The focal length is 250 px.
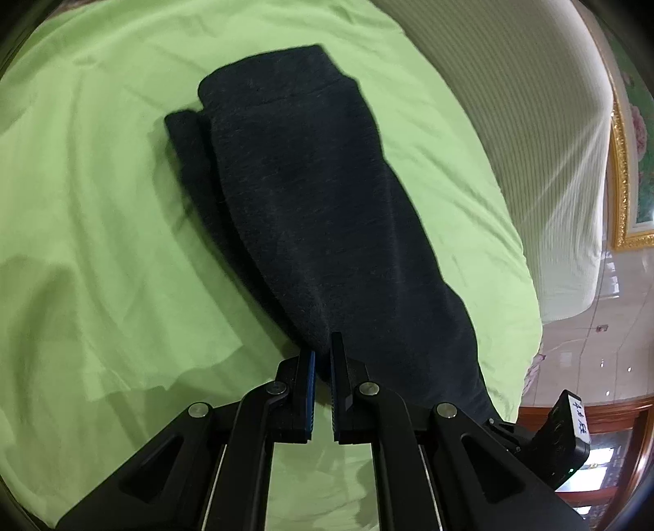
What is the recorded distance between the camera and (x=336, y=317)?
13.8 centimetres

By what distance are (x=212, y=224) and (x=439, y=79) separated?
386mm

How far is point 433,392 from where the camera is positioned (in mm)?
191

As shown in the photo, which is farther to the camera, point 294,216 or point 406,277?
point 406,277

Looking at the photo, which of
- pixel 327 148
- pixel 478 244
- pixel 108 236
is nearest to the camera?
pixel 108 236

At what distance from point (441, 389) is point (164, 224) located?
25.1cm

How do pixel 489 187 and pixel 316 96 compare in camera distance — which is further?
pixel 489 187

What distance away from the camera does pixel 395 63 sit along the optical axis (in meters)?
0.221

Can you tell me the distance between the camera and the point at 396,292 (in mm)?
159

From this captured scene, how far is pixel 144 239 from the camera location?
0.349 feet

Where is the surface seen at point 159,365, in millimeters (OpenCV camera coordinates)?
(-85, 49, 105)

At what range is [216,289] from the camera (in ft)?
0.419

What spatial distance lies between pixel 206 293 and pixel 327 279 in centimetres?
6.6

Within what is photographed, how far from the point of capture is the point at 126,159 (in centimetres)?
9.9

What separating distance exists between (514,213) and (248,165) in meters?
0.593

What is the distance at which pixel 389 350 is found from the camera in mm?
158

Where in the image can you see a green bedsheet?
(102,244)

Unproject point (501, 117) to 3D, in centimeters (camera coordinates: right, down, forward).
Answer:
(31.6, -27.6, 29.7)
